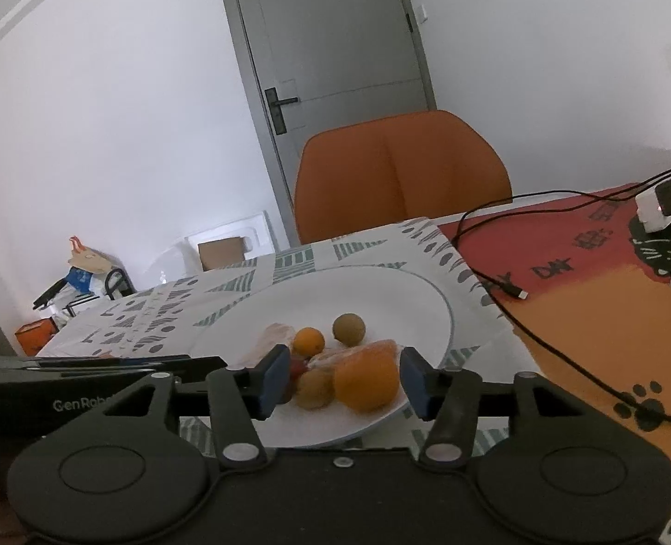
### camera to the surface at column 444, row 181 distance pls
Report lengths in inches. A rough figure will do.
28 inches

### distance camera the surface at column 319, row 332
Report lengths in inches. A rough figure will do.
11 inches

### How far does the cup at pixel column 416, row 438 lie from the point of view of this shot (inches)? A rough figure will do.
No cup in view

### orange visible? Reply YES or NO.
YES

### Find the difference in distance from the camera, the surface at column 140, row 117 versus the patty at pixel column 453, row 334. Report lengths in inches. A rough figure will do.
Not in view

